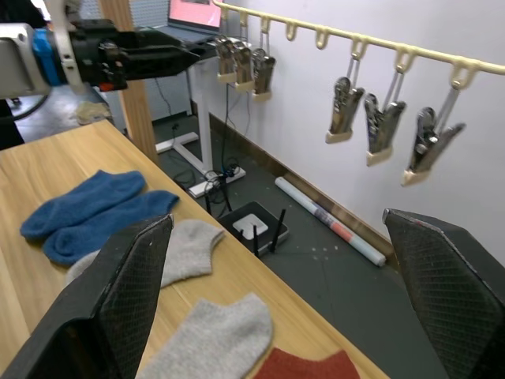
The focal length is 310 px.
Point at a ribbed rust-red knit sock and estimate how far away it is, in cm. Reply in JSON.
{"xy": [281, 365], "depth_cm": 30.7}
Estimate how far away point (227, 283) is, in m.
0.383
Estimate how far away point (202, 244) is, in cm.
41.6
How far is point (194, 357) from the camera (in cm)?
30.9
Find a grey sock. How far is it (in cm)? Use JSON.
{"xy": [219, 341], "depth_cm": 32.3}
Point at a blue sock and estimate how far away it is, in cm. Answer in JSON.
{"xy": [106, 189], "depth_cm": 49.8}
